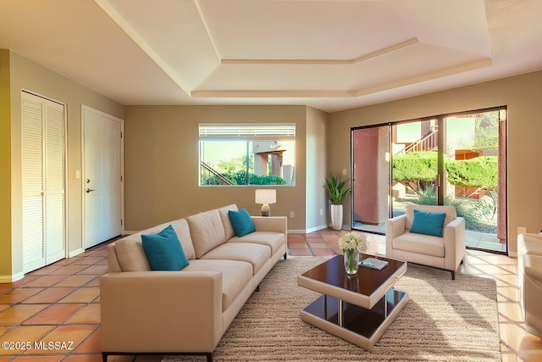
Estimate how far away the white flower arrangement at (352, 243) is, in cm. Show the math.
Edge pixels: (338, 242), (367, 242)
True size ≈ 24.7 cm
Apparent size = 367 - 338 = 29 px
Focal length ≈ 260 px
Distance = focal length × true size / apparent size = 260 × 24.7 / 29 = 221.4 cm
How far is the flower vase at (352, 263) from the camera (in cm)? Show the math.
Edge pixels: (351, 249), (352, 275)
True size ≈ 22.3 cm
Apparent size = √((352 - 351)² + (275 - 249)²) = 26 px
Distance = focal length × true size / apparent size = 260 × 22.3 / 26 = 223.0 cm
